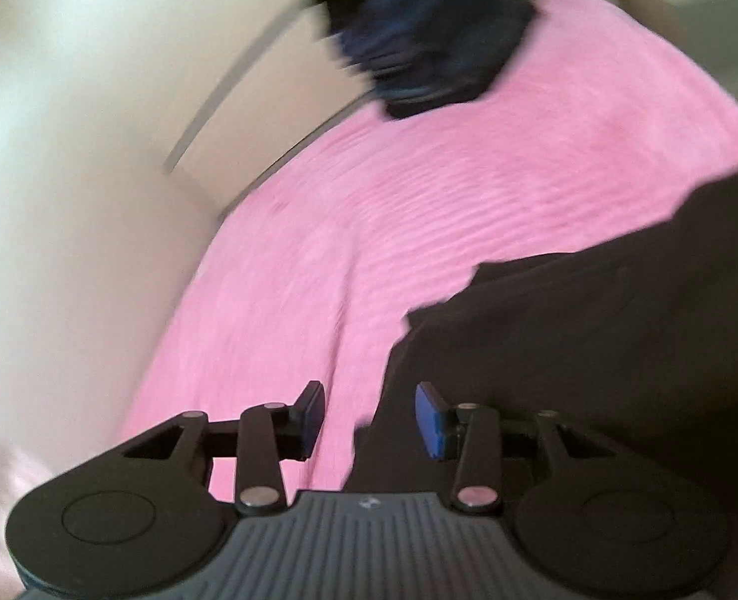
between pixel (357, 367) and pixel (173, 89) which is further from camera
pixel (173, 89)

I'd like the distance from the camera to pixel (212, 552). Answer in m. Number only.
0.046

am i right that pixel (324, 483) is further from camera than pixel (390, 29)
Nope.

Camera distance of pixel (142, 123), in m? Number only.
1.145

